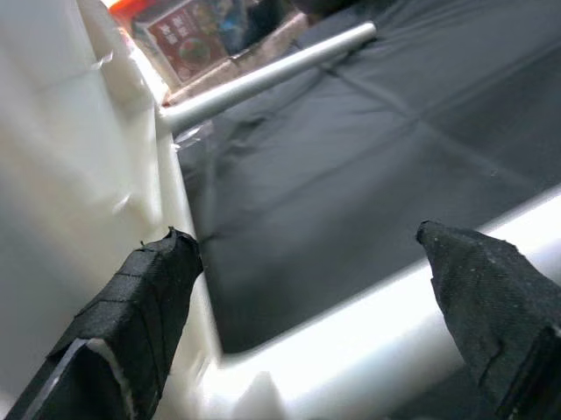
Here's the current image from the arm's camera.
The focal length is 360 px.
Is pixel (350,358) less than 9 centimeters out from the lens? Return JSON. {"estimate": false}
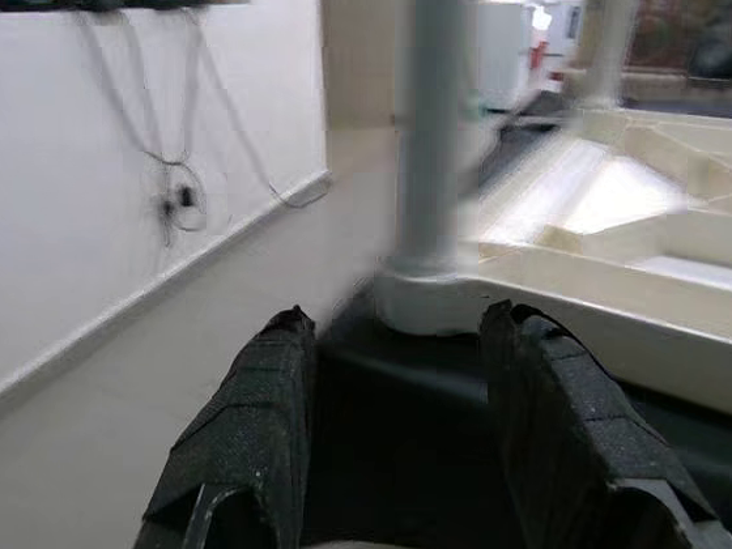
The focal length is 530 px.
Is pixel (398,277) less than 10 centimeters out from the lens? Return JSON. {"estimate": false}
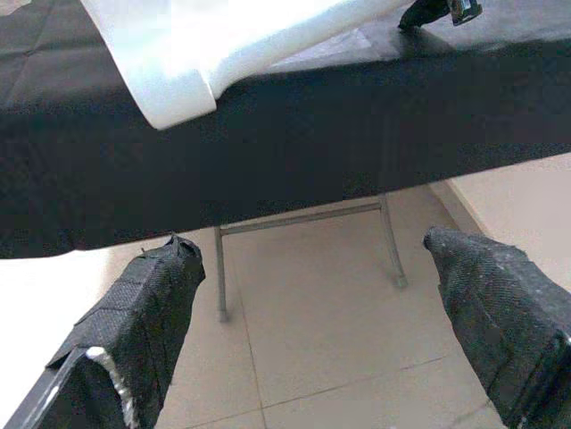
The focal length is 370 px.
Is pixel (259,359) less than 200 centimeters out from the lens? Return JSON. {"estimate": true}
